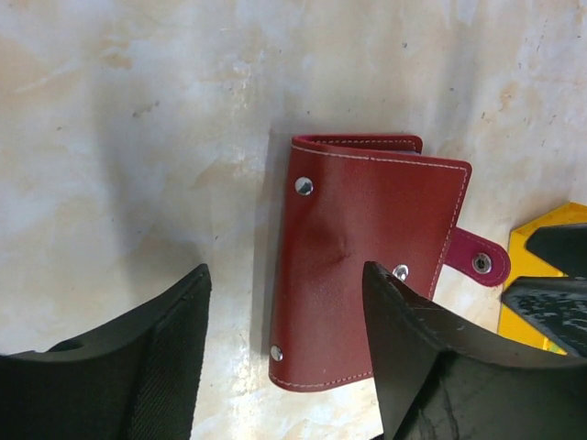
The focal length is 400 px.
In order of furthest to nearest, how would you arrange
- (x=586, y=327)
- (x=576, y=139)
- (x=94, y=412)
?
1. (x=576, y=139)
2. (x=586, y=327)
3. (x=94, y=412)

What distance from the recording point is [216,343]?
16.7 centimetres

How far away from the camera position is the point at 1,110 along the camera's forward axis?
0.11 m

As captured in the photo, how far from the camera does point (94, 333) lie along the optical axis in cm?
8.5

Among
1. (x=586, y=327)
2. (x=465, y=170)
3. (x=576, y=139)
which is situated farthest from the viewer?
(x=576, y=139)

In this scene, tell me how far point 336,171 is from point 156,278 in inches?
2.98

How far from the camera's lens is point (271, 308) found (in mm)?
168

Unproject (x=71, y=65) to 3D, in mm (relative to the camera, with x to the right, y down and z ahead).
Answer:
(-63, -44, 110)

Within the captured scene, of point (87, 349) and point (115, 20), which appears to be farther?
point (115, 20)

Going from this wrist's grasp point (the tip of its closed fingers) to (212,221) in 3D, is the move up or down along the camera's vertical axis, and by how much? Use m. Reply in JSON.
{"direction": "up", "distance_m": 0.019}

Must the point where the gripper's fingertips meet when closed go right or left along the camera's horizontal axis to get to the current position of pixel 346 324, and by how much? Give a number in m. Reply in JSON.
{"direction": "right", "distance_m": 0.024}

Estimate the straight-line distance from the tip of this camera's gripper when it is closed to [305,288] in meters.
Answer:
0.01

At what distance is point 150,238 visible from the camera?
138 mm

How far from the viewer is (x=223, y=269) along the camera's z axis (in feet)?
0.51

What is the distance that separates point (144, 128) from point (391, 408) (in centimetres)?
11.0

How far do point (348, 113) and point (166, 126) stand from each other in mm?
72

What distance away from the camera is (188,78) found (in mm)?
126

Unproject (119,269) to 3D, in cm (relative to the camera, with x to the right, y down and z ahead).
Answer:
(-6.0, 1.7, 13.6)

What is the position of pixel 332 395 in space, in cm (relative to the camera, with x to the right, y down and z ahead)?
(2.1, 9.6, 21.6)

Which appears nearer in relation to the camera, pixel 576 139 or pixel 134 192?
pixel 134 192

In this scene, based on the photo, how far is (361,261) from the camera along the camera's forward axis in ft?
0.53

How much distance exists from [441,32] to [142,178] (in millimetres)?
137

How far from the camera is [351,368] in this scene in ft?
0.60

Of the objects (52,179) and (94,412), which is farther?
(52,179)

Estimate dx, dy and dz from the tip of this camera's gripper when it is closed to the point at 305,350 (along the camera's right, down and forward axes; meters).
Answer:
(0.007, 0.035, 0.016)

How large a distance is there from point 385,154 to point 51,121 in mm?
110

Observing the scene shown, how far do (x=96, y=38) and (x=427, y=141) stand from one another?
14.1cm
